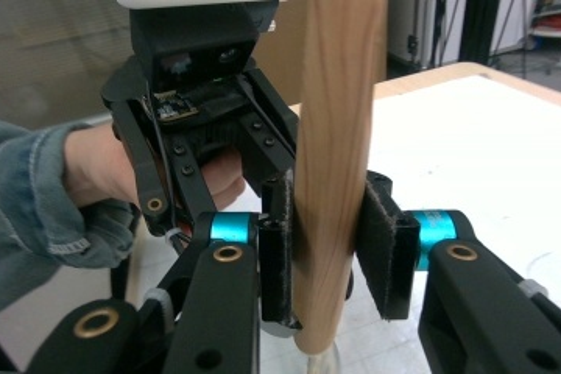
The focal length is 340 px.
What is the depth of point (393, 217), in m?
0.076
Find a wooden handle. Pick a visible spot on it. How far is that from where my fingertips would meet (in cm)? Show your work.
Where the fingertips would meet: pixel (315, 206), depth: about 11.2 cm
Wooden handle: pixel (345, 21), depth: about 6.8 cm
Ahead = object depth - fingertip depth = 6.8 - 11.2 = -4.4 cm
Right of the fingertips: about 0.3 cm
Down from the fingertips: about -4.0 cm
Total distance = sqrt(ahead^2 + right^2 + down^2) = sqrt((-4.4)^2 + 0.3^2 + (-4.0)^2) = 6.0 cm
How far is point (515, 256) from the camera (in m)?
0.250
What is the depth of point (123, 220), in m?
0.256
